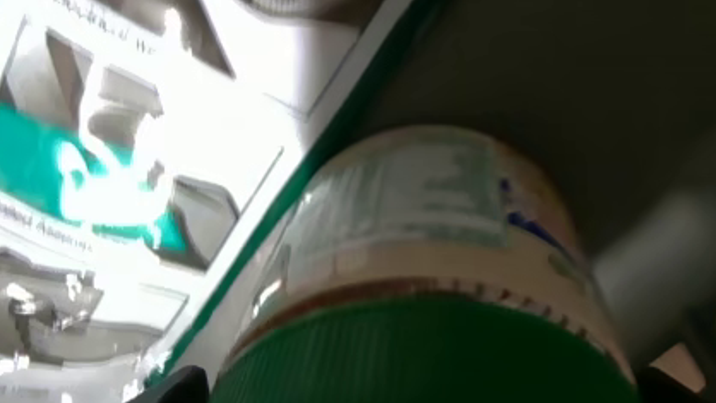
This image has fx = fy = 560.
the surface at (x=293, y=24) z-depth = 0.10 meters
the surface at (x=256, y=276) camera depth = 0.14 meters
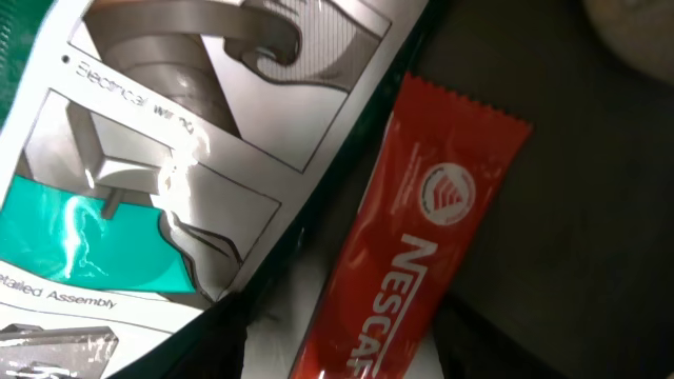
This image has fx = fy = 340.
the surface at (x=407, y=306) z-depth = 0.09 meters
the surface at (x=15, y=300) camera depth = 0.08 meters
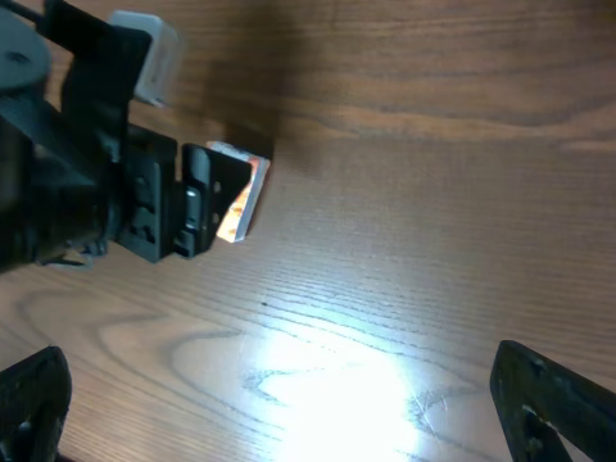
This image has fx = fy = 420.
the surface at (x=411, y=164) z-depth = 0.32 meters
the surface at (x=593, y=303) camera depth = 0.30 meters
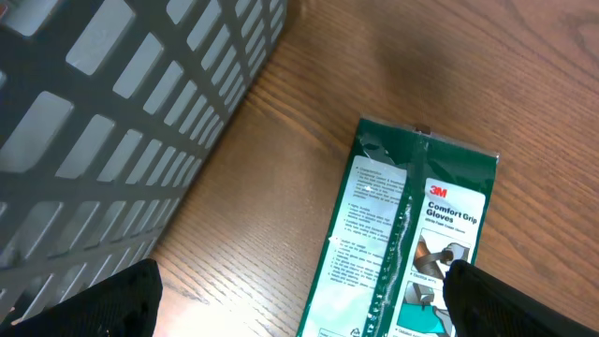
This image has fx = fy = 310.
the surface at (x=534, y=306) z-depth = 0.07 meters
the surface at (x=538, y=90) camera depth = 0.31 meters
